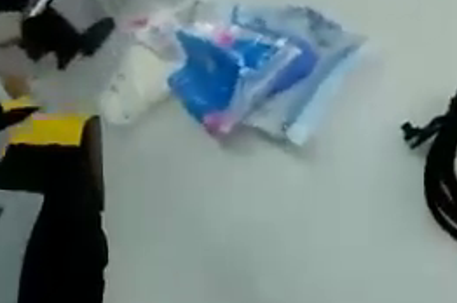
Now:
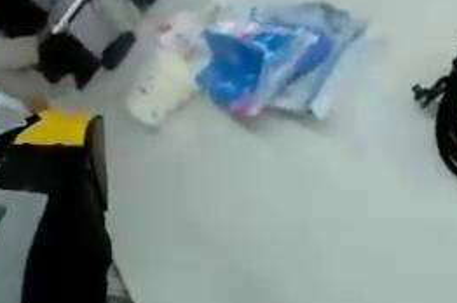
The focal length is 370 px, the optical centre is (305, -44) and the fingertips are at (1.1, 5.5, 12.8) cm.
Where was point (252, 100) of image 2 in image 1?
[225, 115]
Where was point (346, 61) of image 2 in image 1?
[332, 81]
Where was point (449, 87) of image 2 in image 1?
[443, 128]
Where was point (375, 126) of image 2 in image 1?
[359, 160]
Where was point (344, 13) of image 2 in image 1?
[334, 24]
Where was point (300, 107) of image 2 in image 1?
[277, 129]
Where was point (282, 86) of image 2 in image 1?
[258, 103]
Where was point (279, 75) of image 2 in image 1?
[255, 91]
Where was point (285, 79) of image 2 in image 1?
[261, 95]
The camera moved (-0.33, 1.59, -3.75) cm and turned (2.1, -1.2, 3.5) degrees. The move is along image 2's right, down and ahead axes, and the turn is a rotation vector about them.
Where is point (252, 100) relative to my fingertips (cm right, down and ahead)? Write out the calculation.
Same point in image 1: (225, 115)
Lens distortion: too large to triangulate
Estimated depth ≈ 31.3 cm
Right of the camera ≈ -4.8 cm
Down from the camera ≈ 13.0 cm
From the fingertips = (right, down, depth) - fingertips = (-4.8, 13.0, 31.3) - (1.1, 5.5, 12.8) = (-5.9, 7.5, 18.5) cm
Between the fingers? no
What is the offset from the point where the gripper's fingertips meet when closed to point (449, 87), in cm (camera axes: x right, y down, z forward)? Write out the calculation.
Same point in image 1: (443, 128)
Lens distortion: too large to triangulate
Estimated depth ≈ 22.7 cm
Right of the camera ≈ 9.8 cm
Down from the camera ≈ 9.0 cm
From the fingertips = (right, down, depth) - fingertips = (9.8, 9.0, 22.7) - (1.1, 5.5, 12.8) = (8.7, 3.5, 9.9) cm
Between the fingers? no
